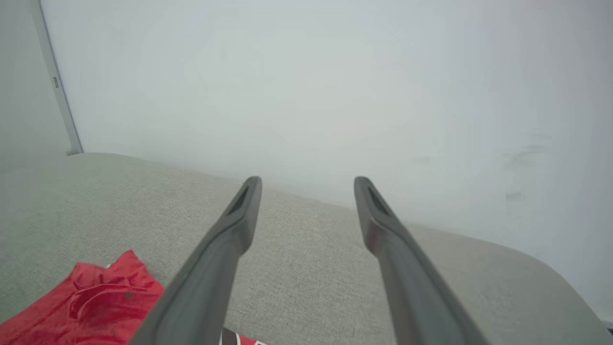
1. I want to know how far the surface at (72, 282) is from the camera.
206 mm, roughly.
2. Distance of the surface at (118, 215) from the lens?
Depth: 359 mm.
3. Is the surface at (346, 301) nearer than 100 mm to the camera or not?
Nope.
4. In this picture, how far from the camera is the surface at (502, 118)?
Roughly 475 mm from the viewpoint.
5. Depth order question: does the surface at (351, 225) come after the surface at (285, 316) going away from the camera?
Yep.
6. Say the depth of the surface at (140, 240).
It's roughly 316 mm from the lens.
